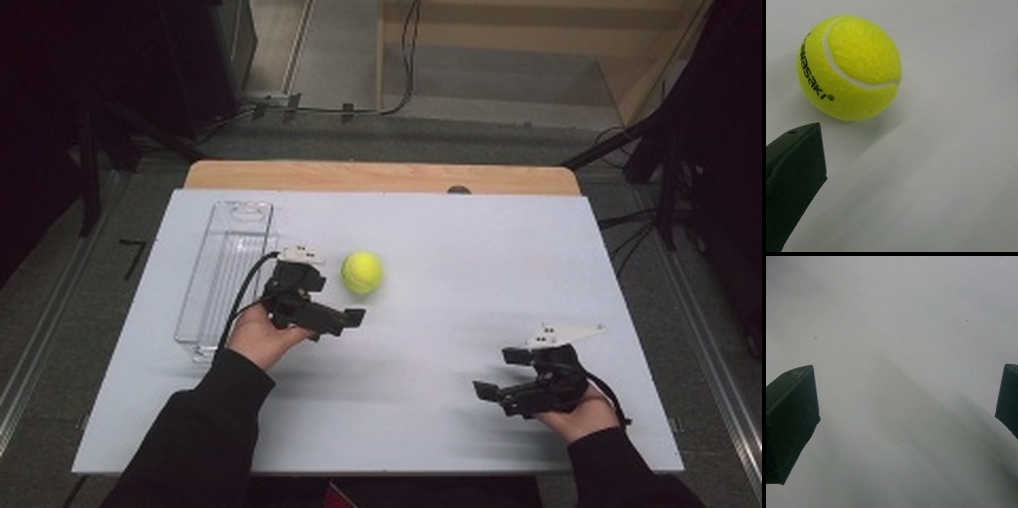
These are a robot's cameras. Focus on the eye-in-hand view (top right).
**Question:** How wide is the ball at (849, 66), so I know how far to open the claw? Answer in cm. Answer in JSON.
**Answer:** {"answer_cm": 6.0}

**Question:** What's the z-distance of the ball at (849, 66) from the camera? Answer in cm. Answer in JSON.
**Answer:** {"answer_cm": 12.5}

